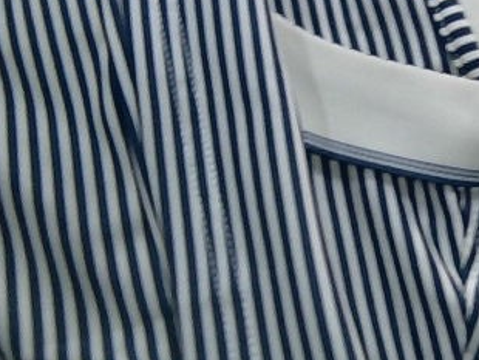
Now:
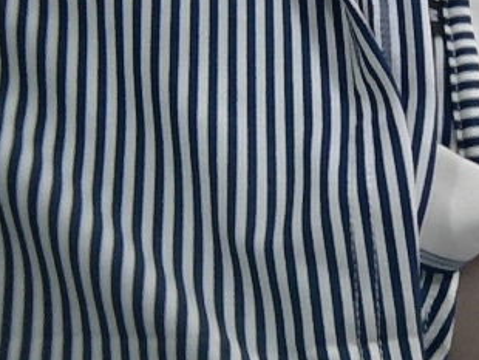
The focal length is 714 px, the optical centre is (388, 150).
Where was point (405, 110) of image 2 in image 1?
moved
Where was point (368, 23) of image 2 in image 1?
moved
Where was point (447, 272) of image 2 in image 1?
out of view
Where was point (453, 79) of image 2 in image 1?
[437, 17]
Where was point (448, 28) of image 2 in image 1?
out of view
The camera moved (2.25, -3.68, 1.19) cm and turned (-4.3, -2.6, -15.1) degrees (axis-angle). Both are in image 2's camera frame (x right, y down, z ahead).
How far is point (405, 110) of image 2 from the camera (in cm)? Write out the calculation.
In image 1: it moved, so can't triangulate
Depth ≈ 23.7 cm
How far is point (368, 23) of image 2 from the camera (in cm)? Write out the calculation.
In image 1: it moved, so can't triangulate
Depth ≈ 24.3 cm
